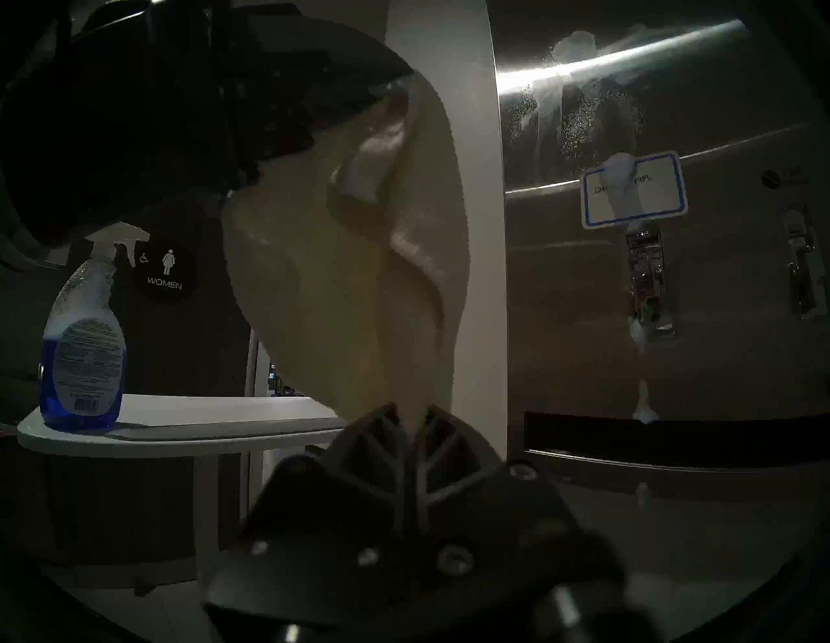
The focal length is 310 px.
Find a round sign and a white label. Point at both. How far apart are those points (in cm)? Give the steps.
Round sign: pixel (165, 264), depth ≈ 135.8 cm
White label: pixel (655, 195), depth ≈ 22.4 cm
Offset across the image ≈ 135.8 cm
Depth offset = 135.8 − 22.4 = 113.4 cm
Total distance = √(offset across the image² + depth offset²) = √(135.8² + 113.4²) = 176.9 cm
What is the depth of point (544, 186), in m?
0.294
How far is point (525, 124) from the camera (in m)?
0.318
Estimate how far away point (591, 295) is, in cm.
25.3
